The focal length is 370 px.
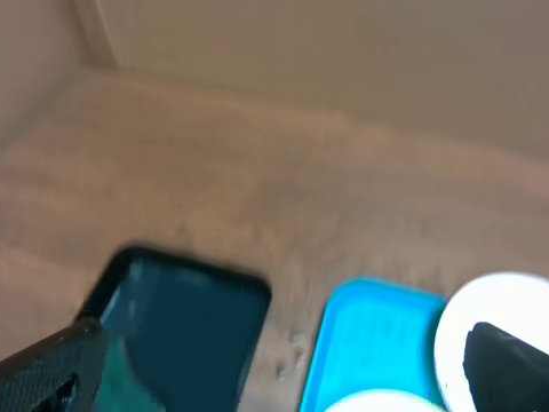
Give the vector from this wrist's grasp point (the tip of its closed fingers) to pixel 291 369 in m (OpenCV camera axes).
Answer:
(0.015, 0.135, 0.289)

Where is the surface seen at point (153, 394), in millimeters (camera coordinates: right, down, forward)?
(-119, 186, 369)

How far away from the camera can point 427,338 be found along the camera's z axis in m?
0.396

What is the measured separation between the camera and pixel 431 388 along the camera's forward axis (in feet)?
1.203

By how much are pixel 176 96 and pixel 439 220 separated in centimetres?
47.0

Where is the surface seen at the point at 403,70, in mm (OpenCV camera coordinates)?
(185, -195, 527)

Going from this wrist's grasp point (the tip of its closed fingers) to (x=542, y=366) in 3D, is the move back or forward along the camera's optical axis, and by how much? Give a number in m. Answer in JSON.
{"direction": "back", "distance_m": 0.027}

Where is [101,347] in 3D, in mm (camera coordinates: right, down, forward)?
(-44, 36, 96)

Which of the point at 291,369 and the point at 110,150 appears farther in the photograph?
the point at 110,150

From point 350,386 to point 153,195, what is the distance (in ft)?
1.144

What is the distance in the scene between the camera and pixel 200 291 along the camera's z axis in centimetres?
43.1

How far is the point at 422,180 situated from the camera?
0.531 metres

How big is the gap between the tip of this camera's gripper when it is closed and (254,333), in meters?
0.325

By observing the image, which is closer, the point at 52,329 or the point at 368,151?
the point at 52,329

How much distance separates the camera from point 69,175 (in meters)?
0.546

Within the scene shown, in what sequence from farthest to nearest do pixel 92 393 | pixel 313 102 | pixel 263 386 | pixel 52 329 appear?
pixel 313 102 → pixel 52 329 → pixel 263 386 → pixel 92 393

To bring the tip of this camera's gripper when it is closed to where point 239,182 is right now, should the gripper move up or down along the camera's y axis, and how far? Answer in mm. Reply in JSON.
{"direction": "up", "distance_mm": 67}

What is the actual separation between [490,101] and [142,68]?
0.581m

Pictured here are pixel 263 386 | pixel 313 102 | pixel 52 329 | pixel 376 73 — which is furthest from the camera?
pixel 313 102

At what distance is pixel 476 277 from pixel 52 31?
74.3 centimetres

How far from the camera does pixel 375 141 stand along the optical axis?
57.8 centimetres

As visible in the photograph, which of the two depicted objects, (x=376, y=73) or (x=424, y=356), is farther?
(x=376, y=73)

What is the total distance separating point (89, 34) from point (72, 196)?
0.319 metres

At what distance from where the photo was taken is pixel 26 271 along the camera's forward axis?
0.455 meters

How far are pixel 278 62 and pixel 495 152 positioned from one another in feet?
1.201

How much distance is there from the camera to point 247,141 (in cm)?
58.2

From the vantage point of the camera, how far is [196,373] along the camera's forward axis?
1.245 feet
